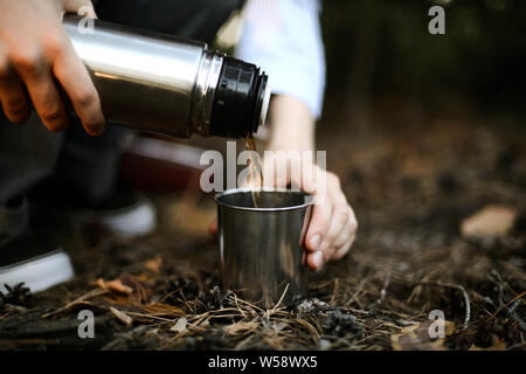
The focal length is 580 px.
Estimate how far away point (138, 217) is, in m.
0.706
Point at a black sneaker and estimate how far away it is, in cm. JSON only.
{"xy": [105, 213], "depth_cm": 68.8}
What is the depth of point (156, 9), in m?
0.623
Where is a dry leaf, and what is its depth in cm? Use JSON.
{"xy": [421, 338], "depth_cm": 39.1}
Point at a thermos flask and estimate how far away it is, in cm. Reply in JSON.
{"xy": [168, 81], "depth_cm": 42.6}
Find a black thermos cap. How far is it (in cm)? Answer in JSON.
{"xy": [237, 99], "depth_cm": 42.2}
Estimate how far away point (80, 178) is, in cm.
69.5
